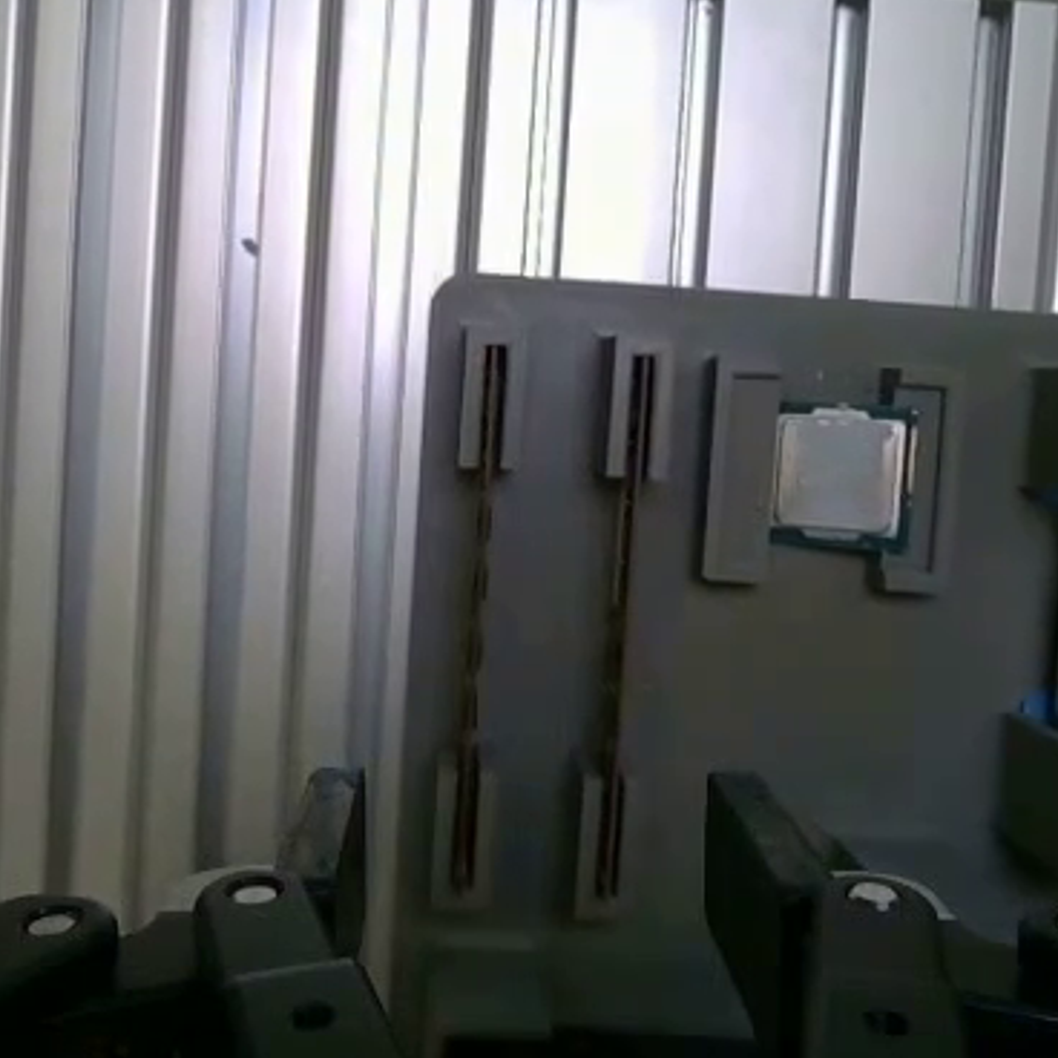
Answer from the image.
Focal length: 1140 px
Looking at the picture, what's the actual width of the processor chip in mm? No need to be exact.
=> 34
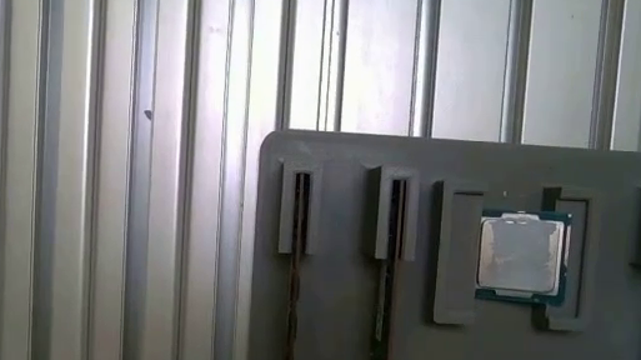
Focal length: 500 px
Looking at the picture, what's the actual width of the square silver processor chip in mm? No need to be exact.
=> 32
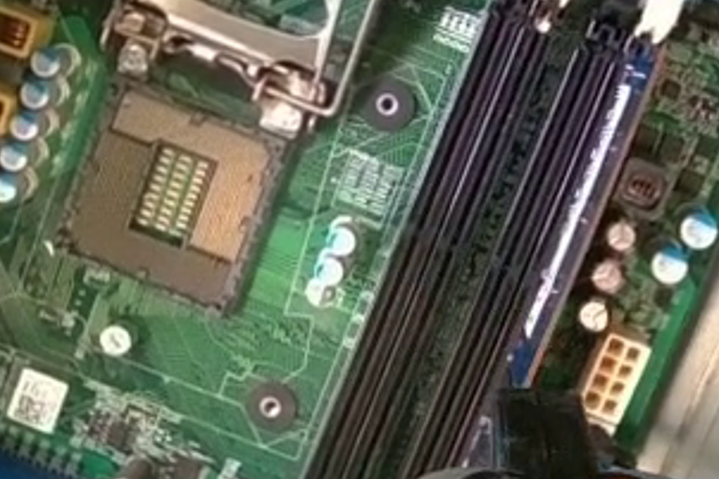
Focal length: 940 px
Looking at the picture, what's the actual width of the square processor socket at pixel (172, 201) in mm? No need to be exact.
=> 40
